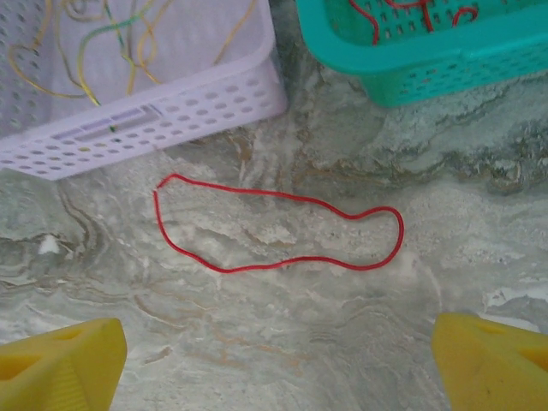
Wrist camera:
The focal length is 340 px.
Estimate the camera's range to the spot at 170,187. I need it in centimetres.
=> 28.0 centimetres
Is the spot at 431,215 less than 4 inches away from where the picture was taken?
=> no
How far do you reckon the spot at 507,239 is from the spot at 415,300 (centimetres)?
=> 6.8 centimetres
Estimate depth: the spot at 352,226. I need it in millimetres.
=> 234 millimetres
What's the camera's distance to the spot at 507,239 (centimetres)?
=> 20.7 centimetres
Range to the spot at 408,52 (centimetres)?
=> 14.1 centimetres
